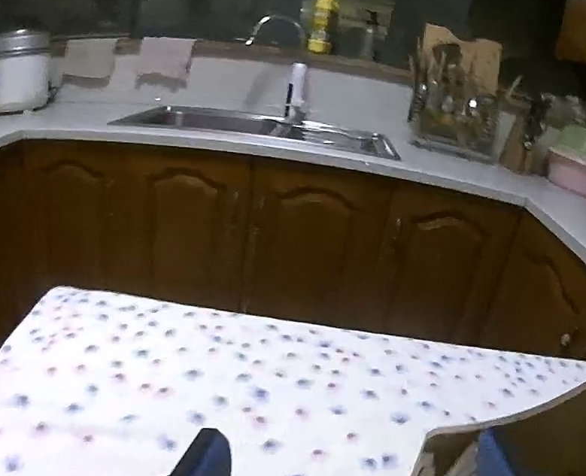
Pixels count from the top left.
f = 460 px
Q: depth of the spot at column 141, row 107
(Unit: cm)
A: It's roughly 155.4cm from the lens.
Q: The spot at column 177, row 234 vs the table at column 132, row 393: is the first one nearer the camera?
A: no
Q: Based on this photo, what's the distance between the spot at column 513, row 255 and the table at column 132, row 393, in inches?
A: Around 42.7in, point to point.
